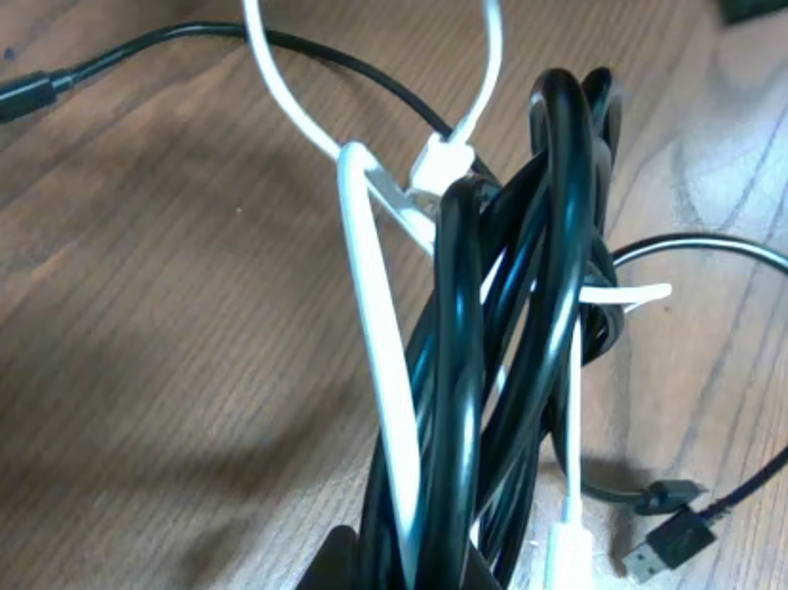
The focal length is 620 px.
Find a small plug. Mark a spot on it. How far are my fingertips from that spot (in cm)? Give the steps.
Where the fingertips would meet: at (394, 562), depth ≈ 9.5 cm
Small plug: at (676, 541), depth ≈ 23.8 cm
Forward = object depth - fingertip depth = 23.8 - 9.5 = 14.3 cm
Right of the fingertips ≈ 10.8 cm
Down from the fingertips ≈ 4.3 cm
Distance = sqrt(forward^2 + right^2 + down^2) = sqrt(14.3^2 + 10.8^2 + 4.3^2) = 18.4 cm
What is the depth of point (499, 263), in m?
0.09
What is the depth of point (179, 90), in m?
0.22
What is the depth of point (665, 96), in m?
0.32
